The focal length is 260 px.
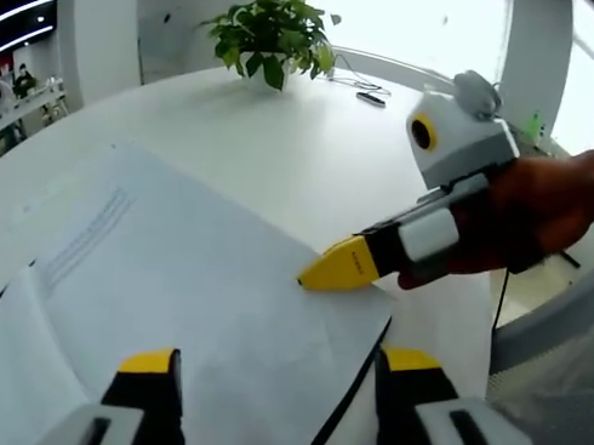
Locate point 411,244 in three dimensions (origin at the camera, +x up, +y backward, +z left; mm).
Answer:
(-11, -129, -63)

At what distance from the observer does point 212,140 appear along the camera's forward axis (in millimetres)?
397

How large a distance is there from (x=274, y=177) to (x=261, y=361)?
0.762 ft

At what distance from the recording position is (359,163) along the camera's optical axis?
0.39 metres

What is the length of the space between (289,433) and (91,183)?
1.266 ft

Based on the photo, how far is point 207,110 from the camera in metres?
0.52

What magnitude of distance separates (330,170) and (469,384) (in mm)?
312

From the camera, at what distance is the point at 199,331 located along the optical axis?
6.04 inches

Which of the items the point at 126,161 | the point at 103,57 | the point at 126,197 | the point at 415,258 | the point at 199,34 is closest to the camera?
the point at 415,258

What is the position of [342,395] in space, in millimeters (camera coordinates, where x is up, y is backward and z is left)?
(-106, -129, -30)

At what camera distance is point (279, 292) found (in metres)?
0.18

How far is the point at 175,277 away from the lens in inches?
7.27

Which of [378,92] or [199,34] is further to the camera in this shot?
[199,34]

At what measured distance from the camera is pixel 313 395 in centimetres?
13.0

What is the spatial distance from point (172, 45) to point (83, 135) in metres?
2.77

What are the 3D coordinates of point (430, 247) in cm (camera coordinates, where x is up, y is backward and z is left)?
(-1.3, -12.5, -7.3)

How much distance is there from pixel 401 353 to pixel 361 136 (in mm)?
460

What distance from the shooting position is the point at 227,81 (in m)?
0.81

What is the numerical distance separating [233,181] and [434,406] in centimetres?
30.1

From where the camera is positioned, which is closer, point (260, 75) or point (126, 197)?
point (126, 197)

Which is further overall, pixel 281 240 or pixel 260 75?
pixel 260 75

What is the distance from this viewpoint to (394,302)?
20.2cm

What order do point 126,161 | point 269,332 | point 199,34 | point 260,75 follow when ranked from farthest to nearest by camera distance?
1. point 199,34
2. point 260,75
3. point 126,161
4. point 269,332
